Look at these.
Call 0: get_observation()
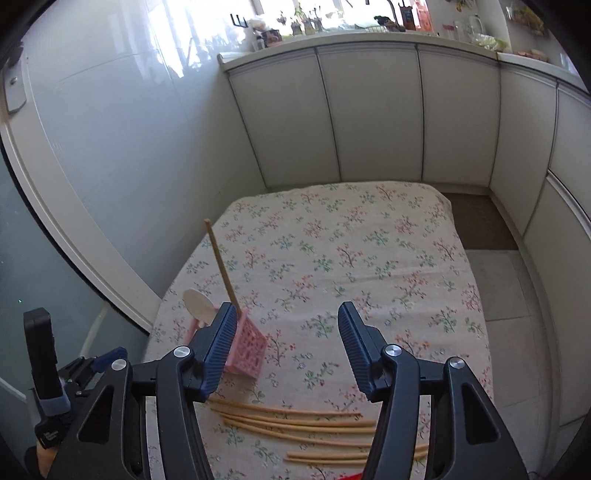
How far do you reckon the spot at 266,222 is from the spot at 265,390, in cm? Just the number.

39

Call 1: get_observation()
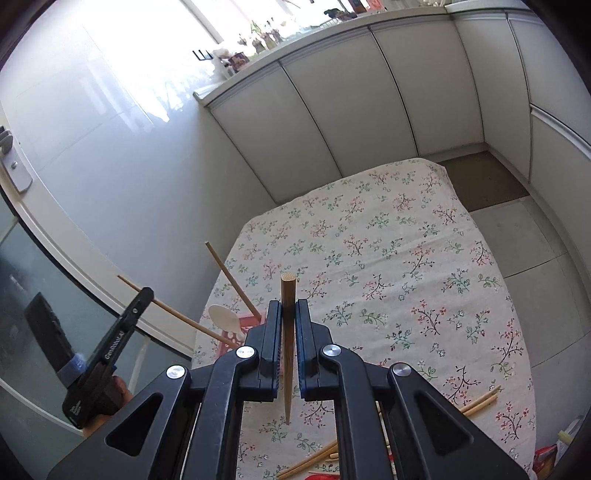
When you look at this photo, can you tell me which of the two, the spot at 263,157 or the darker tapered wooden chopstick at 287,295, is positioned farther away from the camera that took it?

spot at 263,157

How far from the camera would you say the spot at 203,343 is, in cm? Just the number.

46

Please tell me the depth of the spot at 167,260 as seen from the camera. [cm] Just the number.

60

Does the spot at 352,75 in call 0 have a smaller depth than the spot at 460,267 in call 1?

no

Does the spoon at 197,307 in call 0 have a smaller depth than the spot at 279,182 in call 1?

yes

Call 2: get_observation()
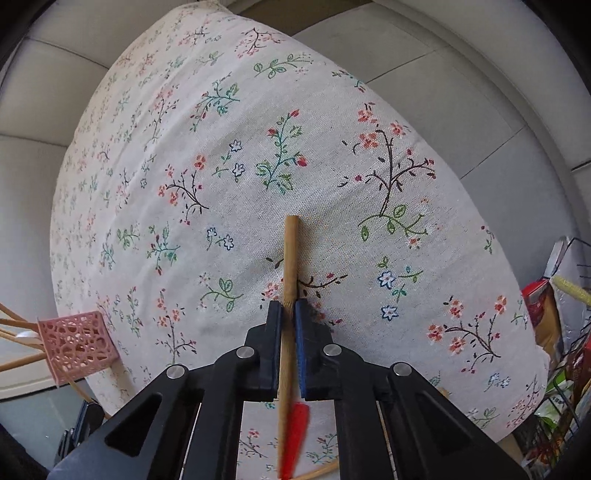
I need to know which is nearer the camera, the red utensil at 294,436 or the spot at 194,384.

spot at 194,384

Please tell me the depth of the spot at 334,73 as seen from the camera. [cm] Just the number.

12

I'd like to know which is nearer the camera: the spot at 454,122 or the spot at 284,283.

spot at 284,283

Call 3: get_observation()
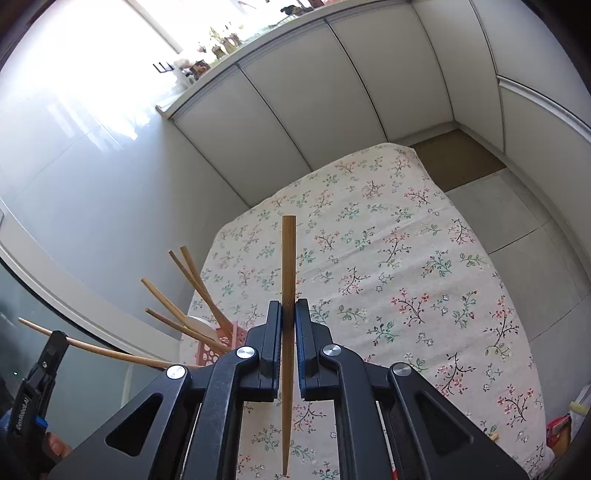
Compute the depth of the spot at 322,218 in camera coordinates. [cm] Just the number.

49

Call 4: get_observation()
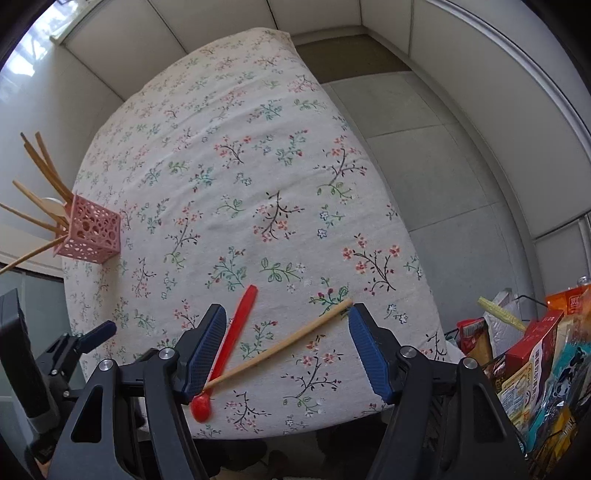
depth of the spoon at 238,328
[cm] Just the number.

22

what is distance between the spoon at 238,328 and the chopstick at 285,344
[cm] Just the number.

5

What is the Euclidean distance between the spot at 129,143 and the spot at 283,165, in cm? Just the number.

37

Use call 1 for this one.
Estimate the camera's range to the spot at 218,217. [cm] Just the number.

85

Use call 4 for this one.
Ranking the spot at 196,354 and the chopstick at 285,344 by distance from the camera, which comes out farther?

chopstick at 285,344

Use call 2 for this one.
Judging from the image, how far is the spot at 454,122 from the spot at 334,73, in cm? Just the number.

43

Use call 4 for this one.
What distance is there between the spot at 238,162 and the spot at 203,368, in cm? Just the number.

24

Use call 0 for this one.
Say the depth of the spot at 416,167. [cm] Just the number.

88

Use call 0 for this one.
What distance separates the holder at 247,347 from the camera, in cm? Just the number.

28

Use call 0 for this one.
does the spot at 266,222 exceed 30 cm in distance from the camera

yes

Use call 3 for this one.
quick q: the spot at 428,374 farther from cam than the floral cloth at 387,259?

no

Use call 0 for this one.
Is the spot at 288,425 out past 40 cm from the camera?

no

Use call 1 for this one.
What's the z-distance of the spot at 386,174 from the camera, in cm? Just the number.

53

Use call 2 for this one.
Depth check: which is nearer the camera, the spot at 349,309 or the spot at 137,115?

spot at 349,309

